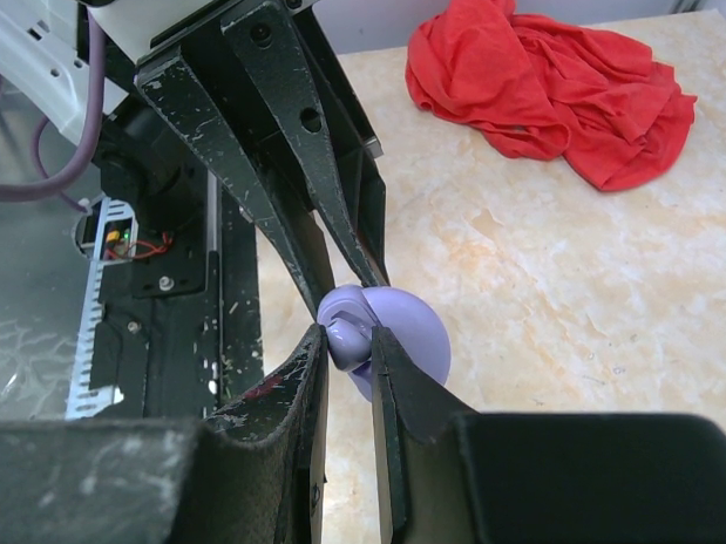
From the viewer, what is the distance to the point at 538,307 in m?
0.434

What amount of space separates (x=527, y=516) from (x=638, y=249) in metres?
0.513

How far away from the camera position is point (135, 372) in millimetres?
406

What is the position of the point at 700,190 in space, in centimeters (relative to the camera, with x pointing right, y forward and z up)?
(37.6, 50.2, 9.1)

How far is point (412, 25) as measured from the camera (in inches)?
26.20

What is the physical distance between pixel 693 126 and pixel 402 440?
26.03 inches

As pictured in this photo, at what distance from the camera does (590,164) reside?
0.513 m

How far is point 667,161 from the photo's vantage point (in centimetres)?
51.8

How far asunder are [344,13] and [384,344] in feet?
2.104

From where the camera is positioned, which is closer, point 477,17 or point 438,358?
point 438,358

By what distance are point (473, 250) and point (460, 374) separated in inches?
5.25

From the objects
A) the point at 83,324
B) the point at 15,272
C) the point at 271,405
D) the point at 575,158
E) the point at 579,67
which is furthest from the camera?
the point at 579,67

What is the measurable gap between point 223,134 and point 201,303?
302 millimetres

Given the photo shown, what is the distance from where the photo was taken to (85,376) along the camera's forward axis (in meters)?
0.405

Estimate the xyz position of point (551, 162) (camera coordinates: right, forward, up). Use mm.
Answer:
(219, 530, 127)

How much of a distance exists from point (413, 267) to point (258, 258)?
15.9 cm

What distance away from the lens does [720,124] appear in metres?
0.555

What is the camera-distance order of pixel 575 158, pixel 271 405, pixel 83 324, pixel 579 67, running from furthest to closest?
pixel 579 67 > pixel 575 158 > pixel 83 324 > pixel 271 405

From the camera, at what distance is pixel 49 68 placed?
0.334m

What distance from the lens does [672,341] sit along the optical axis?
0.412 m

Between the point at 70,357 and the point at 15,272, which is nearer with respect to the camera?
the point at 70,357

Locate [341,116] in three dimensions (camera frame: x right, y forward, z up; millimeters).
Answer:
(-9, 200, 67)
